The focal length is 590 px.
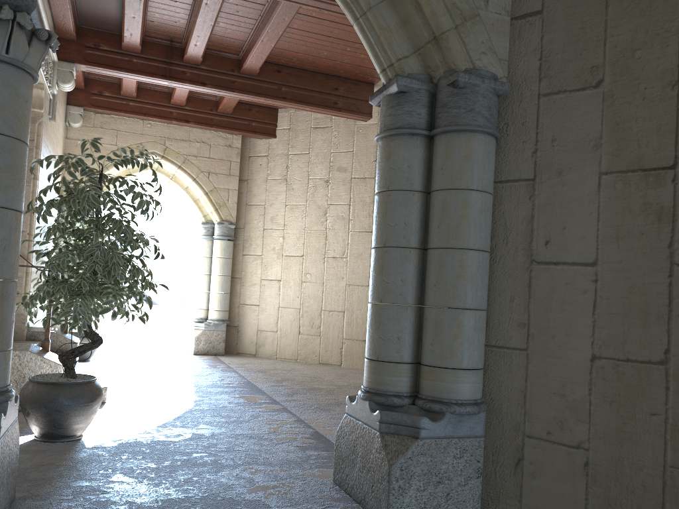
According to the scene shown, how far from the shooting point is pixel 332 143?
753cm

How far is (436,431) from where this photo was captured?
222cm

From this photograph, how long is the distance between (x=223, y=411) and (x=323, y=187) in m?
4.08

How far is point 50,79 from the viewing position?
17.2ft

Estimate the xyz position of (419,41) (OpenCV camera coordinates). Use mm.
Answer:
(321, -968, 2363)

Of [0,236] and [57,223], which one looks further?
[57,223]

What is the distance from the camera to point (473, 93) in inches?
90.2

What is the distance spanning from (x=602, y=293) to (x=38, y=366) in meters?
3.31

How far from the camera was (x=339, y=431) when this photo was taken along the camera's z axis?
2645mm

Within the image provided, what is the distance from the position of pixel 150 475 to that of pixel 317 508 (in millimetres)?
799

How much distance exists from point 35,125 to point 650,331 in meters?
5.10

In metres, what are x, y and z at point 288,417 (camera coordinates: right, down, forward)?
(-0.35, 0.93, 4.04)

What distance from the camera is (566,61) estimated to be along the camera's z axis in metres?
2.29

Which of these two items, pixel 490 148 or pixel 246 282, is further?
pixel 246 282

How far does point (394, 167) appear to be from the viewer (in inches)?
94.2

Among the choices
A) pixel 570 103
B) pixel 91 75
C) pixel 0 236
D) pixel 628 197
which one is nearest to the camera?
pixel 0 236

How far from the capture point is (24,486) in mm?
2357

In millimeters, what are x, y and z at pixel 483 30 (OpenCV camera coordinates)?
(572, -1000, 2339)

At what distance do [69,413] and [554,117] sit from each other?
2.67 m

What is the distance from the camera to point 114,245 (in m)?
3.34

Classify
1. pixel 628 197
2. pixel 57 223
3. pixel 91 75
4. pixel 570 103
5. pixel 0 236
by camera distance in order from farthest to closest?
1. pixel 91 75
2. pixel 57 223
3. pixel 570 103
4. pixel 628 197
5. pixel 0 236

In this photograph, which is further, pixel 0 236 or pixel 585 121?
pixel 585 121

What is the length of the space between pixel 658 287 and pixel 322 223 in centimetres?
571
